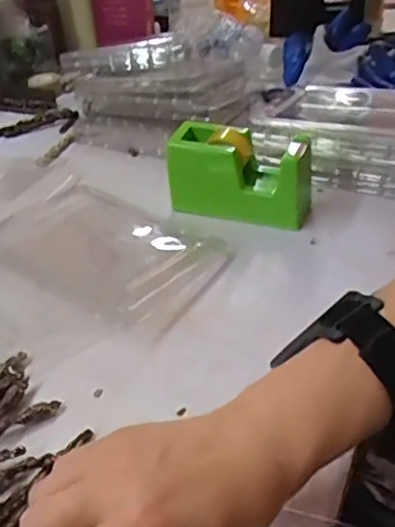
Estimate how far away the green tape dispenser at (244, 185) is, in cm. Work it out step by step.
Edges: (166, 165), (311, 185)
True size ~ 13.8 cm
Size in the image = sqrt((311 - 166)**2 + (185 - 165)**2) = 146 px
Focal length ~ 640 px
Distance = focal length * true size / size in the image = 640 * 13.8 / 146 = 60.5 cm
